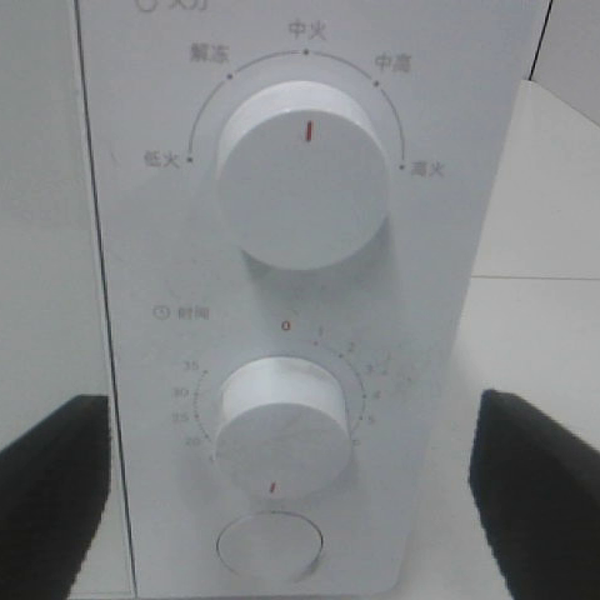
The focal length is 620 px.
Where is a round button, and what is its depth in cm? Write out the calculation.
Position in the image: (268, 546)
Edge pixels: (218, 541), (320, 551)
Span in the image = sqrt((320 - 218)^2 + (551 - 541)^2) = 102 px
Actual span ≈ 3.5 cm
Distance = focal length * actual span / span in the image = 620 * 3.5 / 102 = 21.3 cm
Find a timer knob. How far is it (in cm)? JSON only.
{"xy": [283, 426], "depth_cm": 16.2}
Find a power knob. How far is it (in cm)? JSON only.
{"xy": [301, 174], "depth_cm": 12.7}
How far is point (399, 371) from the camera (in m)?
0.177
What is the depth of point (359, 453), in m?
0.193
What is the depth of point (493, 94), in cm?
13.8
